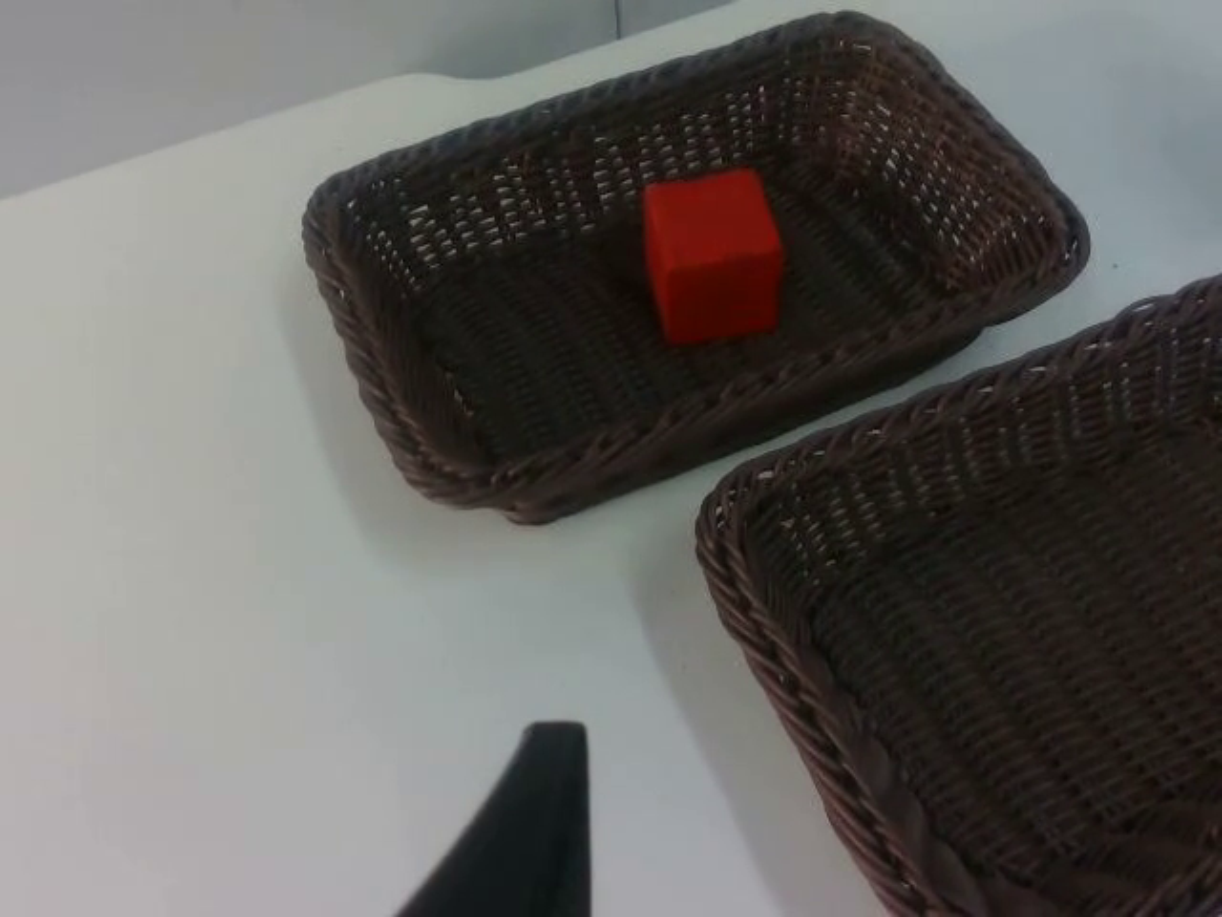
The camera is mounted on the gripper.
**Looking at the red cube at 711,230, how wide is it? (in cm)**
5.4 cm.

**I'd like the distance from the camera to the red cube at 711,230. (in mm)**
481 mm.

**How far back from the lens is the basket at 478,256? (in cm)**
54.5 cm.

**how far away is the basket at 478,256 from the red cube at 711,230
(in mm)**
122 mm.

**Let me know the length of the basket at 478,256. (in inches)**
11.6 in.

